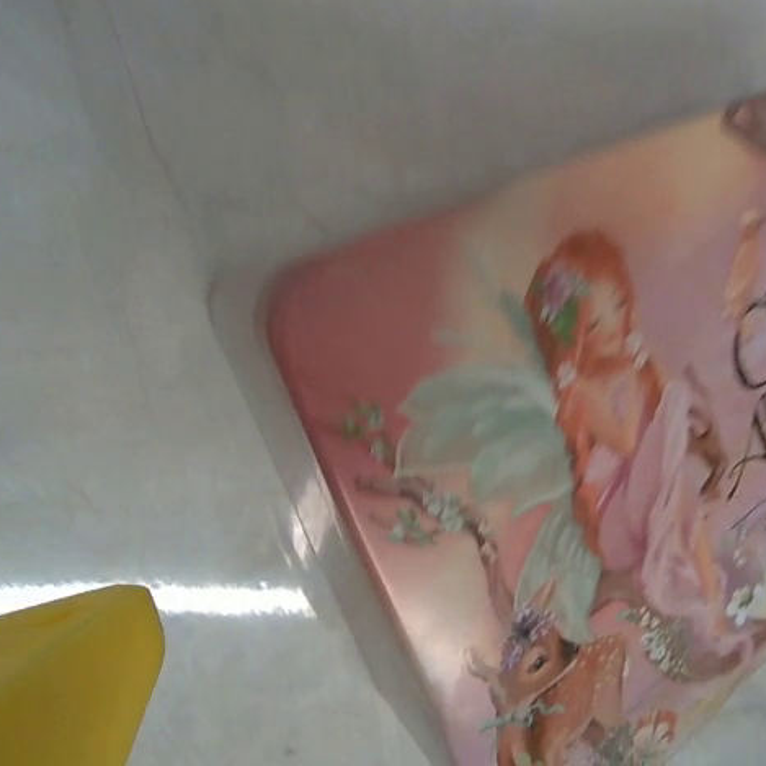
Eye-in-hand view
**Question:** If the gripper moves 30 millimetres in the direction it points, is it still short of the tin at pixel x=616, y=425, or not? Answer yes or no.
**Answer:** Yes.

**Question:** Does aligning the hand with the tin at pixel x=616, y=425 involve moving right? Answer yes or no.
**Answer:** Yes.

